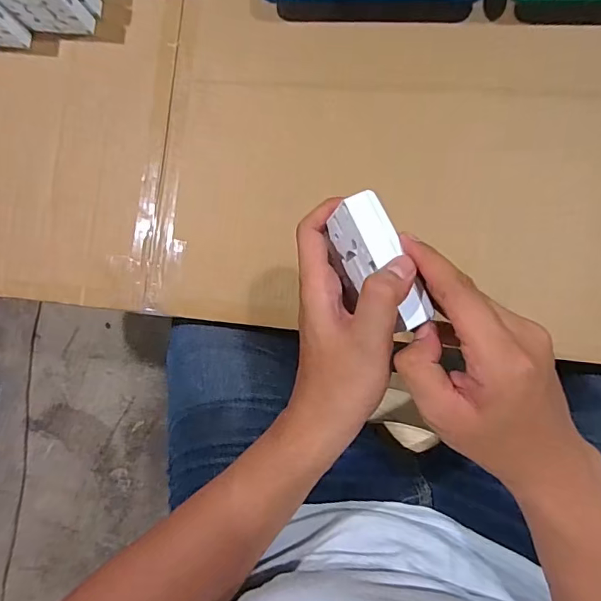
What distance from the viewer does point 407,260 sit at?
0.270 metres

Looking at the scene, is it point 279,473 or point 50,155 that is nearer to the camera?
point 279,473

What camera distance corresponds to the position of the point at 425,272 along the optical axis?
26.3cm

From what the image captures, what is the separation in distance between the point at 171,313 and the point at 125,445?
913mm

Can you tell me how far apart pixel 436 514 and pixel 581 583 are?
0.126m

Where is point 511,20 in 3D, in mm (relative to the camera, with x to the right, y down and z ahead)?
(223, -296, 486)

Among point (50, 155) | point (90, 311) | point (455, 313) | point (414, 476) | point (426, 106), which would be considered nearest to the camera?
point (455, 313)

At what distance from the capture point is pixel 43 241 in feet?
1.814

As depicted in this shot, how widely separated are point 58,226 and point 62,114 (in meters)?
0.140

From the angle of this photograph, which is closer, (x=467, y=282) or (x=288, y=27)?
(x=467, y=282)

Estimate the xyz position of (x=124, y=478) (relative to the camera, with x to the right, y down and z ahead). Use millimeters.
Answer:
(-473, 478, 1288)

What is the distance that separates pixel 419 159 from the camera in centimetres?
51.1

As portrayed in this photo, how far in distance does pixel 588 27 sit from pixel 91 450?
4.547 ft

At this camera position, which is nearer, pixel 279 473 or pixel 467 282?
pixel 467 282

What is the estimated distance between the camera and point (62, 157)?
55.8 cm

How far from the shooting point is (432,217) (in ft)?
1.666

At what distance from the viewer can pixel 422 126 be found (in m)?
0.508

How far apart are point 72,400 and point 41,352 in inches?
6.41

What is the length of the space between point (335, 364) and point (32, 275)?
1.431 feet

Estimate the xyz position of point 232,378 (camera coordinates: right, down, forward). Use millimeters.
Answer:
(-71, 81, 497)

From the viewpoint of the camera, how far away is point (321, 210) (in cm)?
32.2

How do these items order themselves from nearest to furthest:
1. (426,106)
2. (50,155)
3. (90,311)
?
1. (426,106)
2. (50,155)
3. (90,311)

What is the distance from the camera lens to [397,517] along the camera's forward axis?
386 millimetres
